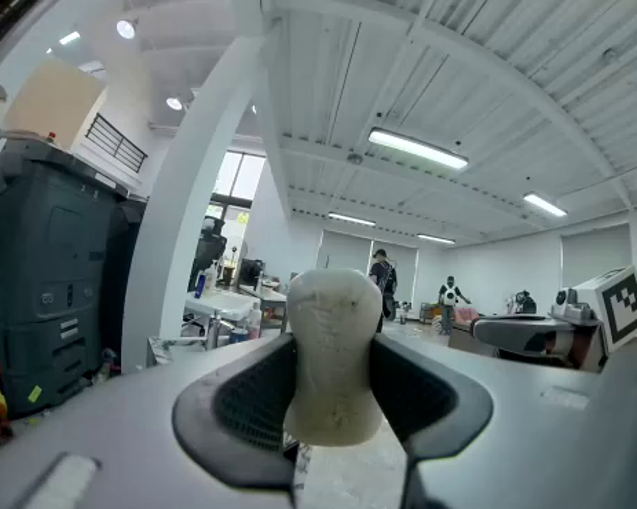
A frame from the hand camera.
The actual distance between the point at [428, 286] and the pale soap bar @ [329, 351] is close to 23.1 ft.
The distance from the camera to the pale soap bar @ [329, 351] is 0.3 ft.
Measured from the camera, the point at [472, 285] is 17.3 ft away.
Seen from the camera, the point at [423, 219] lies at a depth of 15.7 ft.
